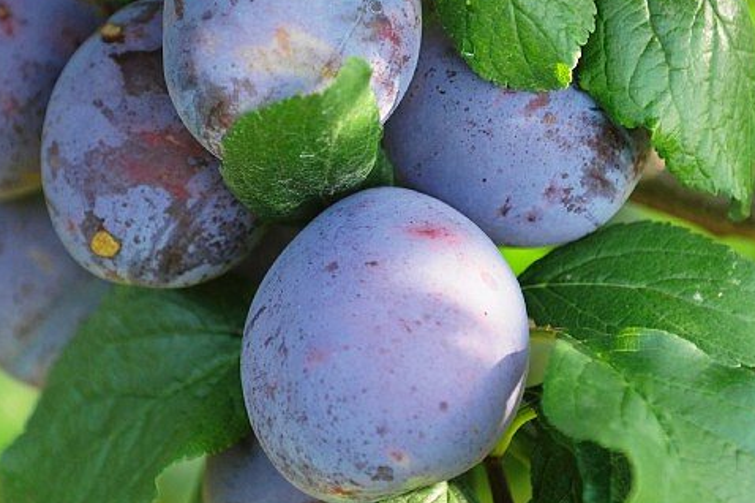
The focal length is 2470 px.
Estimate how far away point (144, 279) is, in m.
0.382
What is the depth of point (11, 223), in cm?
43.2
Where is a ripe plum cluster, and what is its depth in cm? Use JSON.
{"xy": [163, 209], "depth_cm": 37.6}
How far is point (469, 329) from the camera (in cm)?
34.8
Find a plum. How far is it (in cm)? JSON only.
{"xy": [384, 350], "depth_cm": 34.5}
